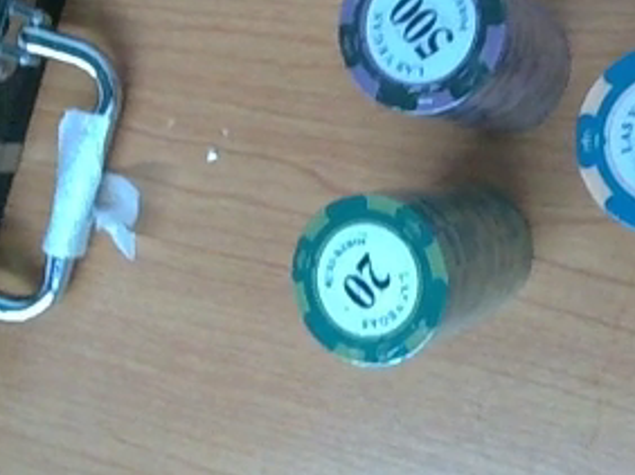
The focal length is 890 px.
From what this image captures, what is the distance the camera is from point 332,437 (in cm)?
28.8

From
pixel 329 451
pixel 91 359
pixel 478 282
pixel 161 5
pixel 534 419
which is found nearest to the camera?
pixel 478 282

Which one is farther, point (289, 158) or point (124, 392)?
point (124, 392)

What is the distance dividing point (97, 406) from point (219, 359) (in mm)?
56

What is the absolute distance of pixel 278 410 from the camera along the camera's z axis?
0.973 feet

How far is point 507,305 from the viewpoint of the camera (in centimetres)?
25.8

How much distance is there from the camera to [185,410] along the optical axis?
12.36 inches

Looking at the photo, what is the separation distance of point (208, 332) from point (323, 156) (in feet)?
0.242

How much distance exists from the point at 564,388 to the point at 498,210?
56 mm

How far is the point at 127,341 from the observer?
0.324 m

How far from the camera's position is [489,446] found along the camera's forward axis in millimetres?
263

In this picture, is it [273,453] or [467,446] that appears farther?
[273,453]

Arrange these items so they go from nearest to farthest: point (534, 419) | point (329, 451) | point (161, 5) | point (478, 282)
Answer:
point (478, 282)
point (534, 419)
point (329, 451)
point (161, 5)

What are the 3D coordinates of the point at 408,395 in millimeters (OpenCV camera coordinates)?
(29, 49, 274)

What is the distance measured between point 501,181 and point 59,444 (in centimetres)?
19.4

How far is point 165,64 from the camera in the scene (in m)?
0.311

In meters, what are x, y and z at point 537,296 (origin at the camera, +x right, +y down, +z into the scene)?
(0.064, 0.017, 0.253)

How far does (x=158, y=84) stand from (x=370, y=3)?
0.132 m

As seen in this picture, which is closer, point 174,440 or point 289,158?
point 289,158

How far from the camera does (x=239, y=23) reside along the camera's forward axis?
0.296 m

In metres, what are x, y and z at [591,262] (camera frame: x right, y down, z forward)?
(0.078, 0.007, 0.245)

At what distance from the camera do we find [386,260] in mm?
201

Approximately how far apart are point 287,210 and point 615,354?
113mm
